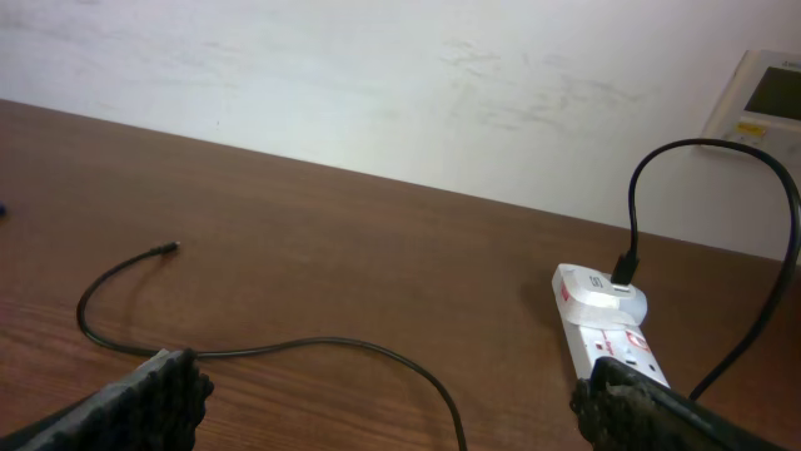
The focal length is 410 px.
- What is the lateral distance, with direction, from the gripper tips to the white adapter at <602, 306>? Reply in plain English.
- The TCP must translate sideways to align with the white adapter at <602, 306>, by 6.8 inches right.
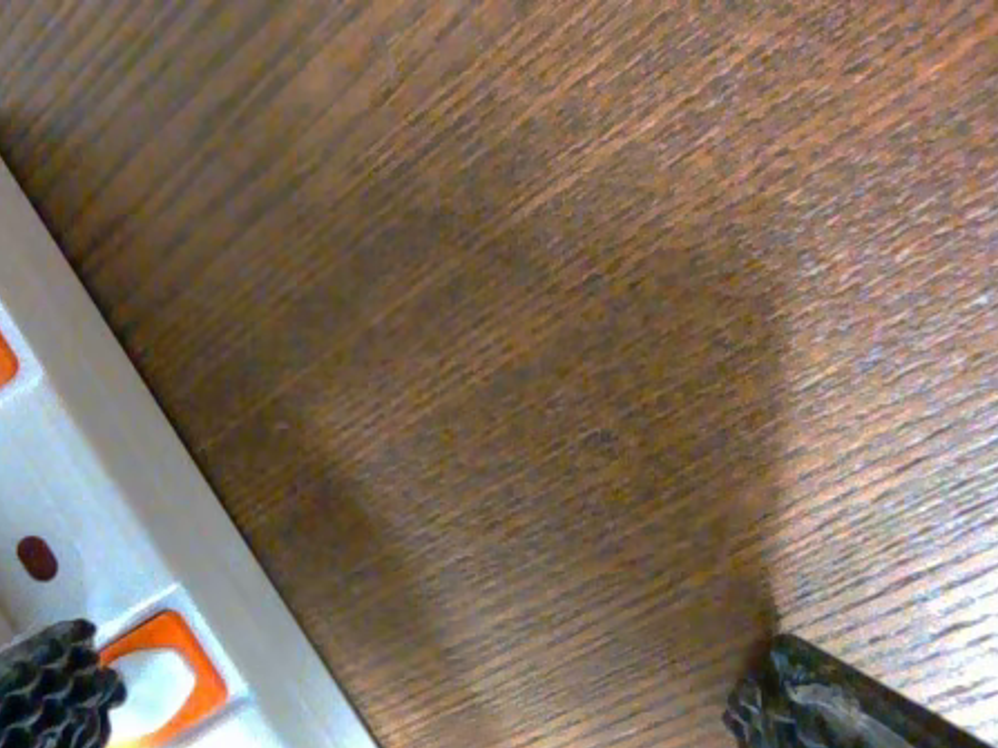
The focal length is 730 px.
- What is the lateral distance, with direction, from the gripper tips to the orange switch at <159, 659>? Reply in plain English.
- The TCP must translate sideways to align with the orange switch at <159, 659>, by 1.5 inches left.
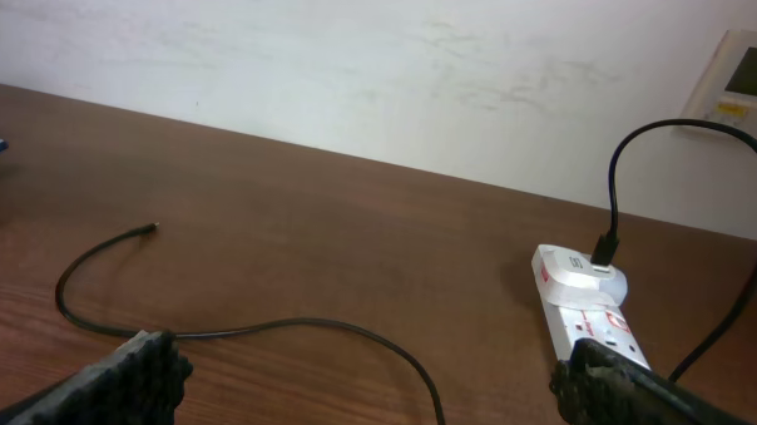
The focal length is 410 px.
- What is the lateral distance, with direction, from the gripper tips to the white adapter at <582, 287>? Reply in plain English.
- The TCP must translate sideways to align with the white adapter at <582, 287>, by 6.8 inches right.
